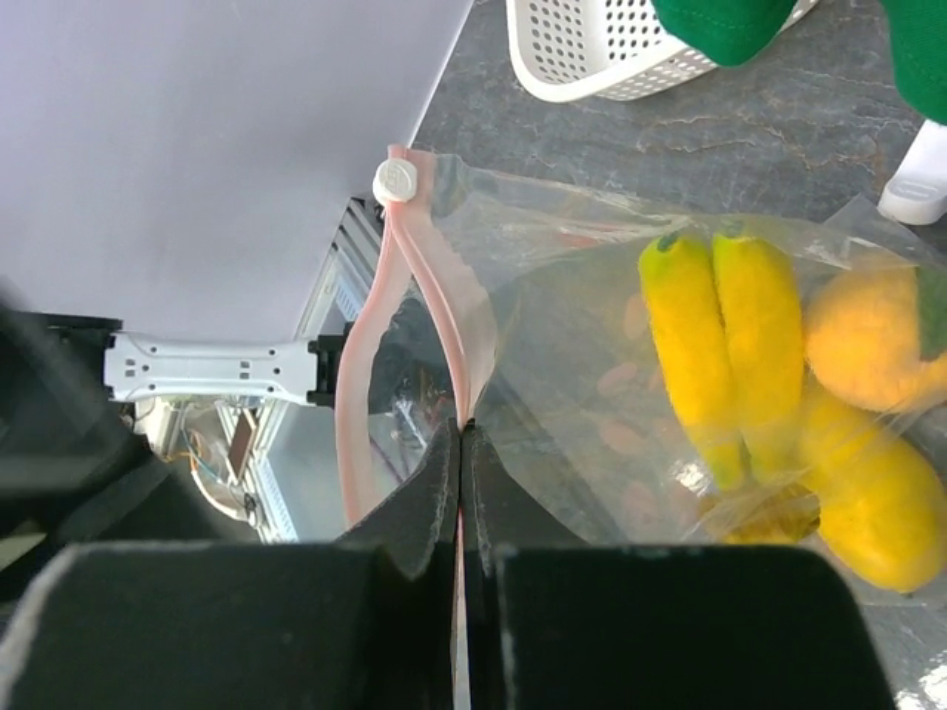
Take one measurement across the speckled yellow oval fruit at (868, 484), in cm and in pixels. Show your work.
Actual span ≈ 6.8 cm
Edges: (819, 534), (909, 444)
Span in pixels = √((909 - 819)² + (534 - 444)²) = 127 px
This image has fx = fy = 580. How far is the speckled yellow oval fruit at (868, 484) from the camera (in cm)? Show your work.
Depth = focal length · actual span / span in pixels = 580 · 6.8 / 127 = 31.1 cm
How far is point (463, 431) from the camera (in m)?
0.14
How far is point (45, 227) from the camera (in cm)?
63.1
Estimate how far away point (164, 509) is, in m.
0.22
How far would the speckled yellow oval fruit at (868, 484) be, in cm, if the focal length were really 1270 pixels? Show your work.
Depth = focal length · actual span / span in pixels = 1270 · 6.8 / 127 = 68.0 cm
